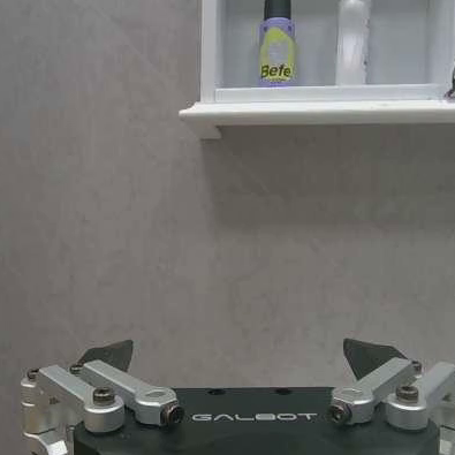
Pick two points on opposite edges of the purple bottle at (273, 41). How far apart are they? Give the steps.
True span ≈ 4.0 cm
Opposite edges: (260, 41), (294, 41)
Span in the image = 294 - 260 = 34 px
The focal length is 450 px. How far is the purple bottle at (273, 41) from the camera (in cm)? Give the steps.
Distance = focal length * true span / span in the image = 450 * 4.0 / 34 = 52.9 cm
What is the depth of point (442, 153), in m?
0.59
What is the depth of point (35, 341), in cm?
68.9
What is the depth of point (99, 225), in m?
0.67
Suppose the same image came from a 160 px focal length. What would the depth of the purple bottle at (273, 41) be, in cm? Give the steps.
Distance = focal length * true span / span in the image = 160 * 4.0 / 34 = 18.8 cm
